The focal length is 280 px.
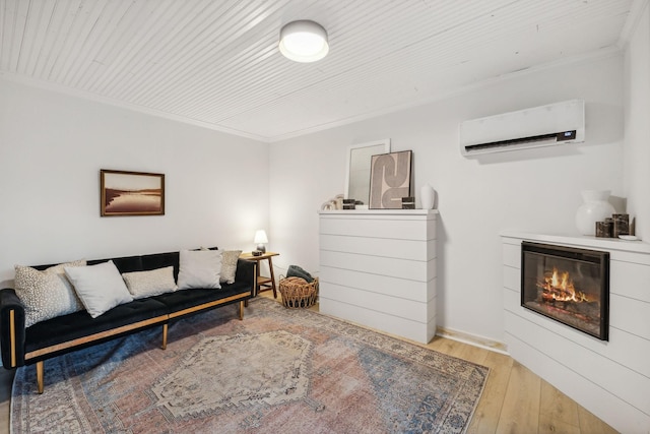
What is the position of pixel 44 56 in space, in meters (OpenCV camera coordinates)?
(-2.23, -1.27, 2.24)

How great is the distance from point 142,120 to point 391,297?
3.55m

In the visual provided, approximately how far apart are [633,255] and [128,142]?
453cm

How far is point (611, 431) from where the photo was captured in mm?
1701

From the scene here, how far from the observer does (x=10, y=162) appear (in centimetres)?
254

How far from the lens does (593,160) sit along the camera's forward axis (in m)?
2.24

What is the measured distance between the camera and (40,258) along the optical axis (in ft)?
8.82

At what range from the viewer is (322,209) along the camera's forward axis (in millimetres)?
3734

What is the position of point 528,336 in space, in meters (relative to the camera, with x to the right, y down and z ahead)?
(1.70, 1.00, 2.35)

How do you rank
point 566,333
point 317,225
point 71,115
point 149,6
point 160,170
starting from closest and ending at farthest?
point 149,6, point 566,333, point 71,115, point 160,170, point 317,225

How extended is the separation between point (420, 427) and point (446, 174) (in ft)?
7.40

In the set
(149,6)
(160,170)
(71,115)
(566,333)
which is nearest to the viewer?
(149,6)

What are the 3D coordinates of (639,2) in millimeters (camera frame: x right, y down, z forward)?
(1830, -1248, 1643)

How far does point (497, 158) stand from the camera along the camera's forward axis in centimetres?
266

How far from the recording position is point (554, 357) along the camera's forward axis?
84.0 inches

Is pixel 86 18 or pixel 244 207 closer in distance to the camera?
pixel 86 18

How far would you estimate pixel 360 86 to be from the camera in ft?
9.29

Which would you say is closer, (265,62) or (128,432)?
(128,432)

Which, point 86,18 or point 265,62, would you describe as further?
point 265,62

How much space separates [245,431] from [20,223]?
277 cm

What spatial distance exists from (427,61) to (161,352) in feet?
11.5

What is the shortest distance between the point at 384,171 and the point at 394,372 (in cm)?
211

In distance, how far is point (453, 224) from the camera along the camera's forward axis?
2.94 m
